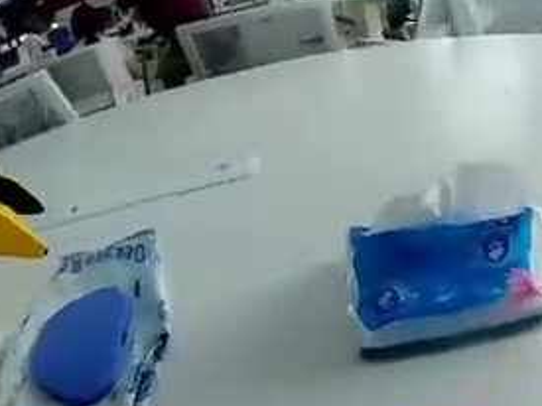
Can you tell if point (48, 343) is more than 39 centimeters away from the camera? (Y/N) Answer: N
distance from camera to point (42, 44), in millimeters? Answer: Around 3060 millimeters.
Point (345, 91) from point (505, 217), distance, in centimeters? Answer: Straight line: 52.5 centimeters.
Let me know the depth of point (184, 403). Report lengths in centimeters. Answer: The depth is 23.6 centimeters.
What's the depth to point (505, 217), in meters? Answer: 0.245 meters, roughly.
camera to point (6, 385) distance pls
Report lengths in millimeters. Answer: I'd say 246 millimeters.
